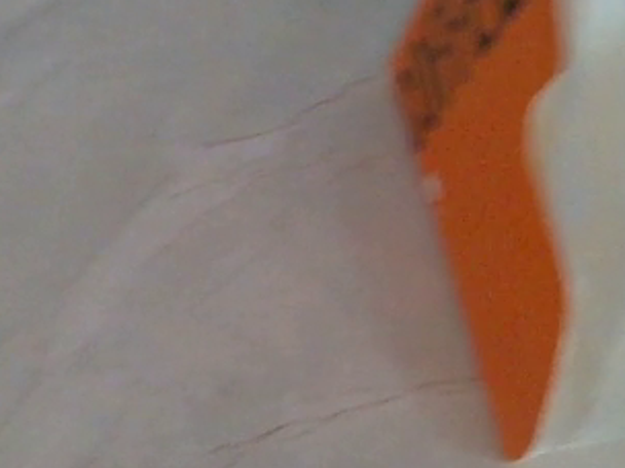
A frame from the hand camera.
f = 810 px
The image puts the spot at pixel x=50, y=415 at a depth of 21.5 centimetres.
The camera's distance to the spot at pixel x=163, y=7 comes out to 24.5 centimetres.
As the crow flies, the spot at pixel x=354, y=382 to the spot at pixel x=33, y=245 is 9.9 centimetres.
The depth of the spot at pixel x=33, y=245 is 22.5 centimetres.
